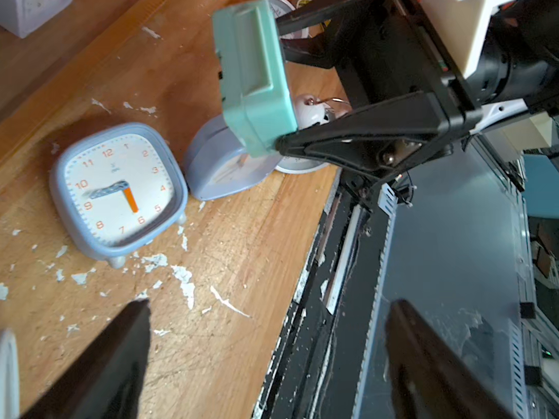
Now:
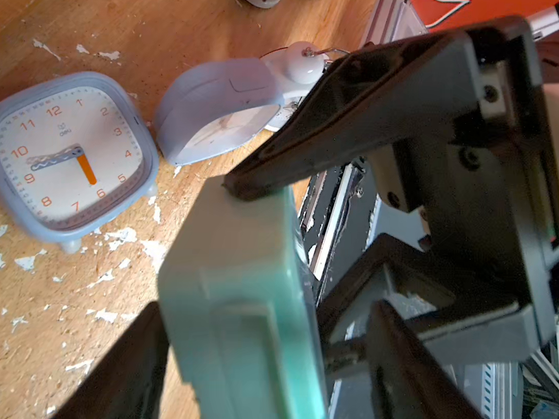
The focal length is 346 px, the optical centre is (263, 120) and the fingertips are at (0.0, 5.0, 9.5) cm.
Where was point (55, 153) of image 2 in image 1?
[107, 186]
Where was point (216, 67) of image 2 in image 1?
[234, 115]
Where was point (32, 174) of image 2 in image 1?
[90, 202]
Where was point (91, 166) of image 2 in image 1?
[134, 197]
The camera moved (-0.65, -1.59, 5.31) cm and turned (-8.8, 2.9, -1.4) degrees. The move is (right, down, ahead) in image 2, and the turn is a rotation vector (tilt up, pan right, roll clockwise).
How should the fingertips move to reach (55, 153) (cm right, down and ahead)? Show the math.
Match in image 1: (107, 186)
Lens distortion: small
Corrected for the turn = (107, 186) rotated by (8.8, -2.9, 1.4) degrees = (87, 129)
Disparity in x = 87 - 55 = 32 px
Pixels from centre = 87 - 263 = -176 px
Depth = (focal length * move right - pixels from centre * move ahead) / disparity = (346 * (-0.65) - (-176) * 5.31) / 32 = (-224.9 - (-934.56)) / 32 = 709.66 / 32 = 22.2 cm
Right of the camera = (x - centre x) * depth / focal length = (55 - 263) * 22.2 / 346 = -13.3 cm
Down from the camera = (y - centre y) * depth / focal length = (153 - 120) * 22.2 / 346 = 2.1 cm
Offset = (right, down, depth) - fingertips = (-13.3, 2.1, 22.2) - (0.0, 5.0, 9.5) = (-13.3, -2.9, 12.7) cm
Would closing now pinch that exact spot? no
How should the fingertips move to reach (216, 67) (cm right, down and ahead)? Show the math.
Match in image 1: (234, 115)
Lens distortion: small
Corrected for the turn = (234, 115) rotated by (8.8, -2.9, 1.4) degrees = (216, 60)
Disparity in y = 60 - 67 = -7 px, too small to triangulate
Depth by eye: about 23.9 cm
Right of the camera: about -3.3 cm
Down from the camera: about -3.4 cm
Offset = (right, down, depth) - fingertips = (-3.3, -3.4, 23.9) - (0.0, 5.0, 9.5) = (-3.3, -8.4, 14.4) cm
Would closing now pinch that exact spot? no
